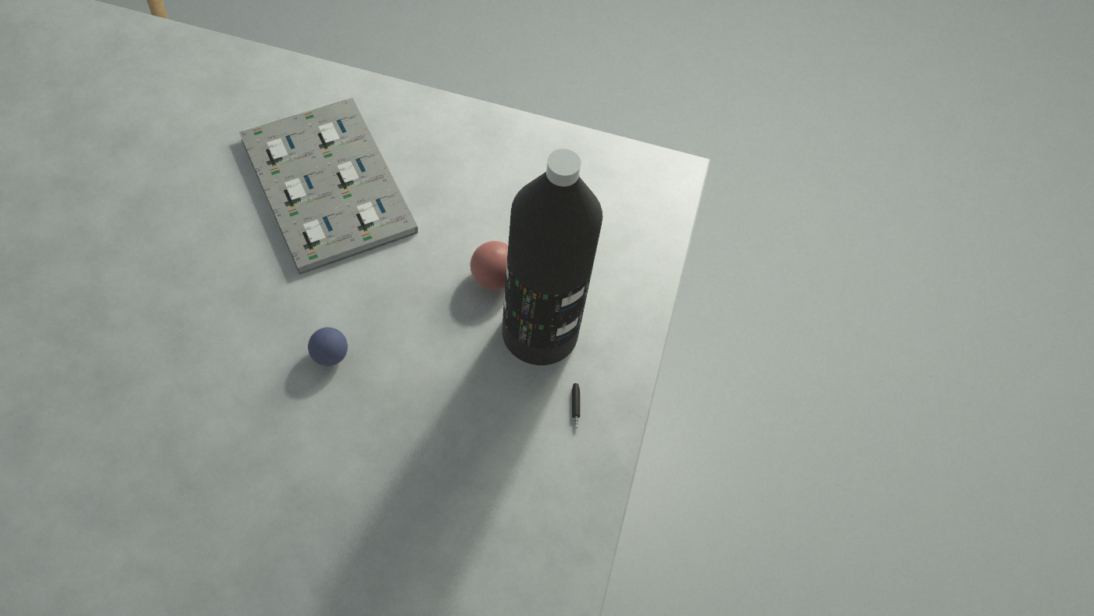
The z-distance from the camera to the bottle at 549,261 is 97.7 cm.
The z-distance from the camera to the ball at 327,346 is 110.9 cm.
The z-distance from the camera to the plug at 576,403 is 113.2 cm.
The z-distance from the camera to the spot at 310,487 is 107.1 cm.
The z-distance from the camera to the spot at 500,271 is 116.5 cm.
